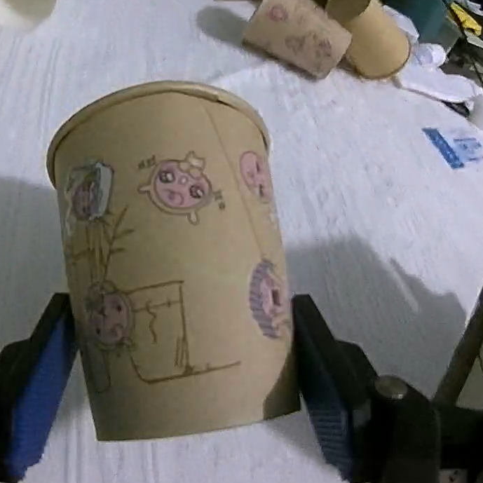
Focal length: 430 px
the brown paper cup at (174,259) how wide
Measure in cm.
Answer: approx. 5.4 centimetres
